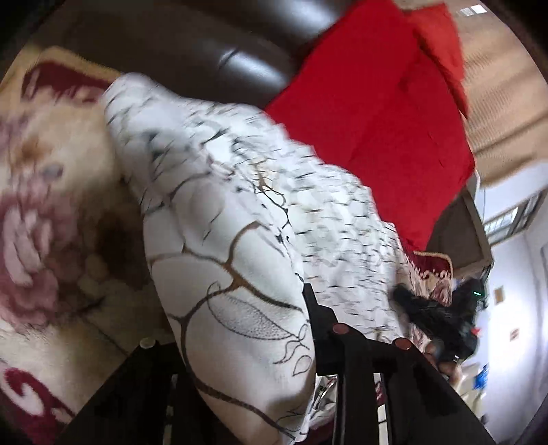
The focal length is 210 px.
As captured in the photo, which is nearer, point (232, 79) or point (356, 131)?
point (232, 79)

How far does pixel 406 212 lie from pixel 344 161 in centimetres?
32.9

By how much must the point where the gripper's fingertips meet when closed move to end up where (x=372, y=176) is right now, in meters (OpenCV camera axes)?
(0.243, -0.178, 0.328)

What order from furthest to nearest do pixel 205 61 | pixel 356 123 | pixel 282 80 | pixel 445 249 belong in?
1. pixel 445 249
2. pixel 356 123
3. pixel 282 80
4. pixel 205 61

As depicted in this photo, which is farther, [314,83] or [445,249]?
[445,249]

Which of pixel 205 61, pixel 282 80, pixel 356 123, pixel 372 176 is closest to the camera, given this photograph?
pixel 205 61

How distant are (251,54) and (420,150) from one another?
50.9 centimetres

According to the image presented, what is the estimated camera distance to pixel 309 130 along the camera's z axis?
1.126ft

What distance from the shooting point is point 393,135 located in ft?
1.37

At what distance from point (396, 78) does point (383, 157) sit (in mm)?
215

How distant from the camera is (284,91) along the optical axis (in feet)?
0.96

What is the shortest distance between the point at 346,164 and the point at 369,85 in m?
0.19

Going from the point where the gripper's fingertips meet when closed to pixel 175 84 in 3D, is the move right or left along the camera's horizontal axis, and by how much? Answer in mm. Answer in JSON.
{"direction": "left", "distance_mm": 152}

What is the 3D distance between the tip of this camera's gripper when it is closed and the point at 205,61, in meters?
0.34

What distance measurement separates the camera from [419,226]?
64.1 centimetres

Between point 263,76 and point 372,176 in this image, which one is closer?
point 263,76

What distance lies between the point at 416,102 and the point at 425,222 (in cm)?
45.2

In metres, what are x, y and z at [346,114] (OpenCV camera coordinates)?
(0.148, -0.239, 0.352)

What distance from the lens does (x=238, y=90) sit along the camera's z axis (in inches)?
10.86

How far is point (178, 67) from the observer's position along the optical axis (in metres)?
0.23

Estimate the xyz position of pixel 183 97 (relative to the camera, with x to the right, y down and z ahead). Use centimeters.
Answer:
(-14.0, -21.5, 25.6)

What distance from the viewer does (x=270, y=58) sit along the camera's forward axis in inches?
10.49

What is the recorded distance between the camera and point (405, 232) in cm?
62.6

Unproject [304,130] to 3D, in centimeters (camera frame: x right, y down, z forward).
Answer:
(5.6, -18.5, 33.9)

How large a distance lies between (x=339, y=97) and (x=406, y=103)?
0.764 ft

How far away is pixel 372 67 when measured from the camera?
30.1 centimetres
